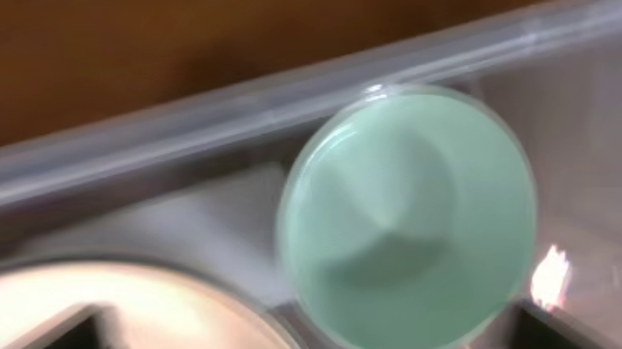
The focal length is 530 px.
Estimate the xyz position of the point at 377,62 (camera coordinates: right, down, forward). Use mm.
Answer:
(35, -59, 276)

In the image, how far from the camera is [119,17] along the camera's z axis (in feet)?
0.81

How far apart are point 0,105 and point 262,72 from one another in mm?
121

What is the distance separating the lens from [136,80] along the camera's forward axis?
0.25 meters

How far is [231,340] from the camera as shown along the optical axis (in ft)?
0.76

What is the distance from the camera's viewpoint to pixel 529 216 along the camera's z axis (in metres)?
0.24

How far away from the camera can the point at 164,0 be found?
0.818ft

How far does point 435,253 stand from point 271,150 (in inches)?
3.78

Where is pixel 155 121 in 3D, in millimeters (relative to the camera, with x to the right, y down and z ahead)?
(-75, -26, 255)

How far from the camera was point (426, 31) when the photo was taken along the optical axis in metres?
0.28

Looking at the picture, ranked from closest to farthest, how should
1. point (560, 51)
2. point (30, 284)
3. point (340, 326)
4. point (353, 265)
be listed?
1. point (30, 284)
2. point (340, 326)
3. point (353, 265)
4. point (560, 51)

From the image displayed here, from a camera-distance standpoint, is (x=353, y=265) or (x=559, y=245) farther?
(x=559, y=245)

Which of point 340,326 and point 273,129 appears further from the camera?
point 273,129

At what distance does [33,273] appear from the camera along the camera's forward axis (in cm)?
18.3

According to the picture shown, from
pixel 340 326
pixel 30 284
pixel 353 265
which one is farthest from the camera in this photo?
pixel 353 265

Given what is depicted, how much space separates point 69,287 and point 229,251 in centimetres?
9.0

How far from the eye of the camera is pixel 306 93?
27.0 cm

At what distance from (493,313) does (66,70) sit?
0.735 feet

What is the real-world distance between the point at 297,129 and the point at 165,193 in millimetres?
72

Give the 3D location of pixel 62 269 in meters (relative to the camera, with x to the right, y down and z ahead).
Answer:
(-0.086, 0.033, 0.186)

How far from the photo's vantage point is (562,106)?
30.6 cm

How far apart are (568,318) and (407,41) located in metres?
0.20

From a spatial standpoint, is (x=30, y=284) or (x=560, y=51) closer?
(x=30, y=284)
